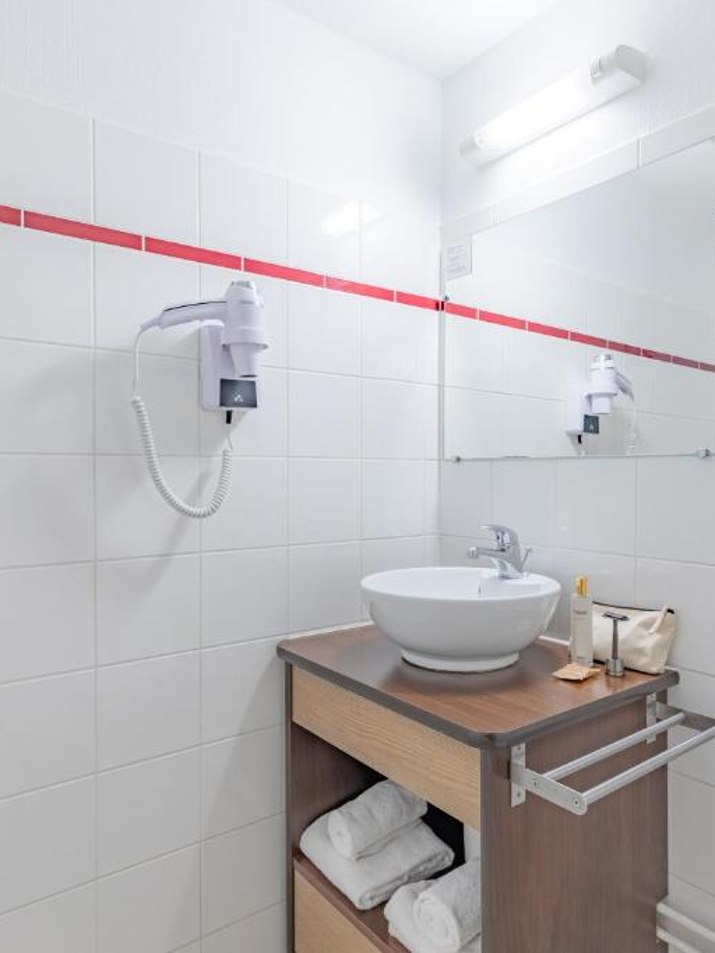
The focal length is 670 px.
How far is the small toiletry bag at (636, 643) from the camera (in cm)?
132.8
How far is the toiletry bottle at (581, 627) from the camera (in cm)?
135.3
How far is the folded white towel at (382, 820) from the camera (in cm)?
149.5
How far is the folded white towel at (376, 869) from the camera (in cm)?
146.3
